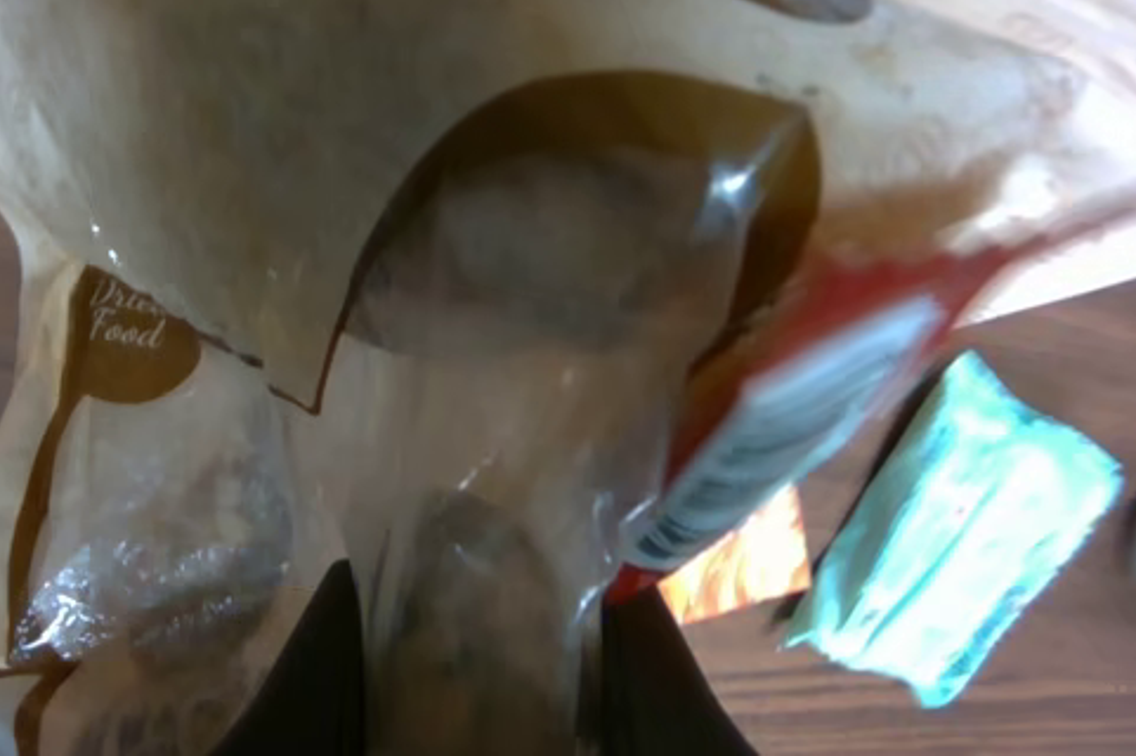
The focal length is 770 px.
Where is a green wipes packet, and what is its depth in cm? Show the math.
Pixel: (990, 494)
Edge pixels: (869, 670), (1043, 417)
Size in the image = sqrt((1043 - 869)^2 + (670 - 417)^2) = 307 px
Physical size ≈ 11.5 cm
Depth = focal length * physical size / size in the image = 770 * 11.5 / 307 = 28.8 cm
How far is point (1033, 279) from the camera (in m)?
0.28
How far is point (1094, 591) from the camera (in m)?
0.32
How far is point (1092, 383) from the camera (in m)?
0.29
